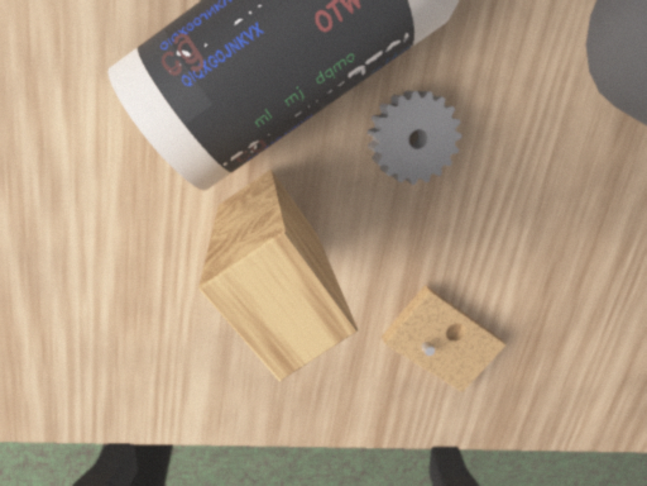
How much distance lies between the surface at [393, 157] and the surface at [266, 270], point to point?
~4.8 inches.
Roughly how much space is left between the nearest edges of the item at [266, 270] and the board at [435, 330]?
~3.1 inches.
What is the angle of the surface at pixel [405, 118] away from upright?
~90 degrees.
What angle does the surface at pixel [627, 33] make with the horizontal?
~90 degrees.
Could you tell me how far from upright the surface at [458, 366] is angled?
~90 degrees.
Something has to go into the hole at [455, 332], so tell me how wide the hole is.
~0.5 inches.
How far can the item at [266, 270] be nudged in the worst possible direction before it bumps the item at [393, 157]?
~2.0 inches.
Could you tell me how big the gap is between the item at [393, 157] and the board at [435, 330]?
~2.8 inches.
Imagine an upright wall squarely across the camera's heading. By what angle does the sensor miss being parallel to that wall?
~68 degrees.
